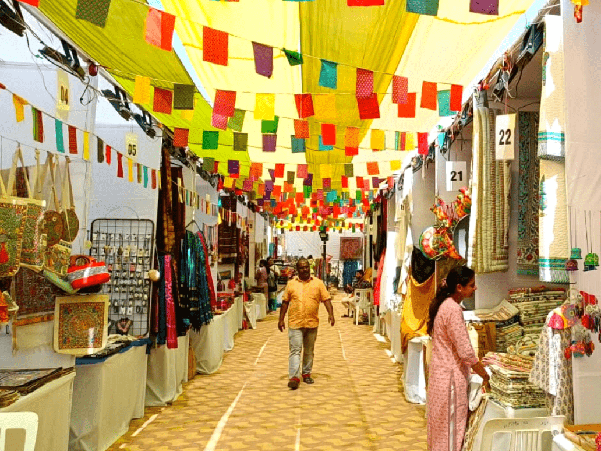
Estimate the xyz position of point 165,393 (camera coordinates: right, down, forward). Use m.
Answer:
(-1.34, 1.67, 5.36)

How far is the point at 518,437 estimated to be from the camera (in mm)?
2107

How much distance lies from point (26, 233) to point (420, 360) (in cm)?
383

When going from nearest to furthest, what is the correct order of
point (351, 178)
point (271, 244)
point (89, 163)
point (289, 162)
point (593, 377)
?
point (593, 377) → point (89, 163) → point (289, 162) → point (351, 178) → point (271, 244)

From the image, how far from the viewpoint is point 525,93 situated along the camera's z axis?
370 centimetres

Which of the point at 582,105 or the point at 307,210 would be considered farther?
the point at 307,210

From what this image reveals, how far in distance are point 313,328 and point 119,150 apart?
293 cm

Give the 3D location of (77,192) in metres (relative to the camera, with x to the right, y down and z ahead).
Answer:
(-1.61, -0.24, 3.91)

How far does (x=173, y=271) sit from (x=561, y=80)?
3.93 m

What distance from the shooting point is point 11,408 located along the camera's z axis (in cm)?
270

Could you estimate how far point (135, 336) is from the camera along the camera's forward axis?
16.3 feet

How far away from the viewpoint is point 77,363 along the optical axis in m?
3.87

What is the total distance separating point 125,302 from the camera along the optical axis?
16.4ft

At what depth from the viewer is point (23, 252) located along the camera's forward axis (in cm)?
301

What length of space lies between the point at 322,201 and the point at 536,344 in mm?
9344

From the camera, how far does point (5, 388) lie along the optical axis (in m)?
2.87

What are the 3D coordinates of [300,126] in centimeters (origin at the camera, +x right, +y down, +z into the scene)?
(0, -97, 521)

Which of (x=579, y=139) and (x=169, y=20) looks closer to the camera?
(x=579, y=139)

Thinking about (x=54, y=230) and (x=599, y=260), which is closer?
(x=599, y=260)

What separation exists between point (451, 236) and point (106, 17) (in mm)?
3084

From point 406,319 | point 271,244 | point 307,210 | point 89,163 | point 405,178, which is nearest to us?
point 89,163

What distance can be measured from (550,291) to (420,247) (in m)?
1.81

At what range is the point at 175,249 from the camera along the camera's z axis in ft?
18.3
